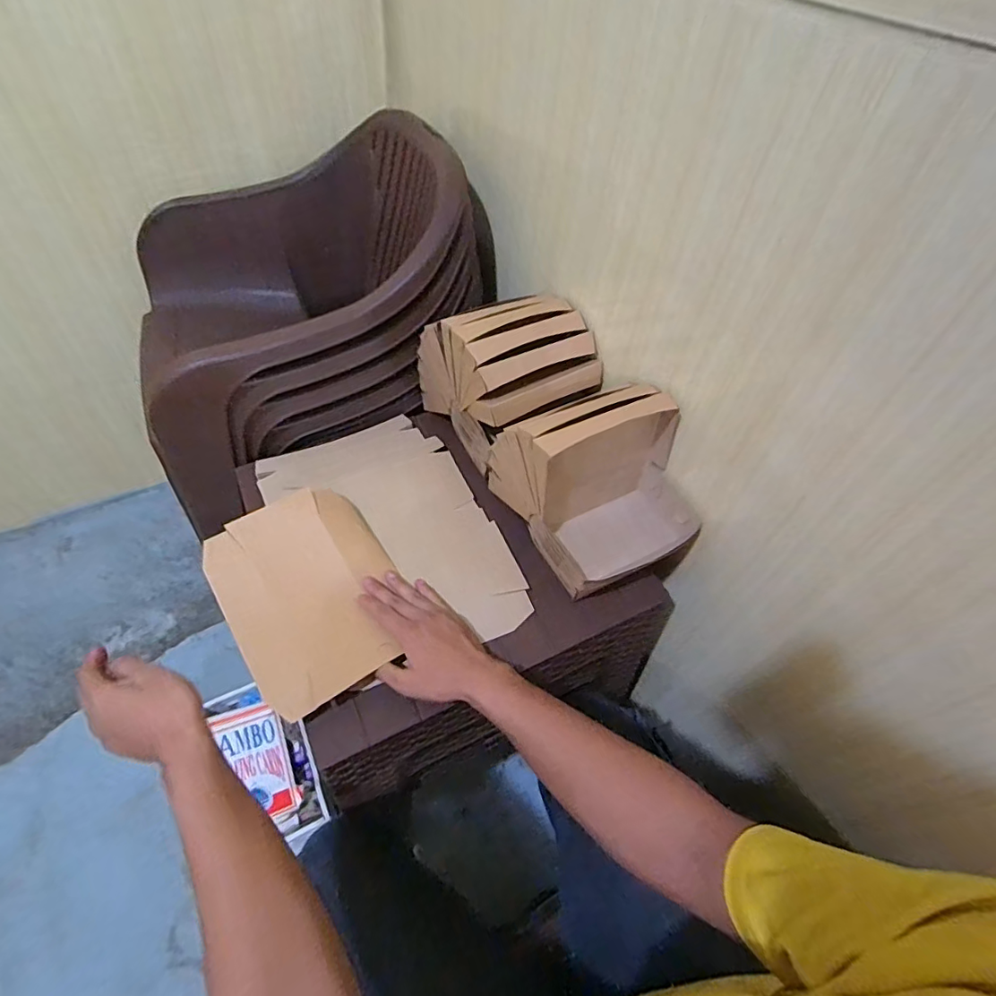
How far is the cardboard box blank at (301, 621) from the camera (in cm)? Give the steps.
Endpoints: (266, 506), (355, 685)
Real size ~ 23.0 cm
Size in the image = sqrt((355 - 266)**2 + (685 - 506)**2) = 200 px
Focal length ~ 520 px
Distance from the camera = focal length * real size / size in the image = 520 * 23.0 / 200 = 59.8 cm
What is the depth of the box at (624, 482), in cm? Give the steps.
Endpoints: (667, 394), (573, 597)
Real size ~ 26.8 cm
Size in the image = sqrt((667 - 573)**2 + (597 - 394)**2) = 224 px
Distance from the camera = focal length * real size / size in the image = 520 * 26.8 / 224 = 62.2 cm
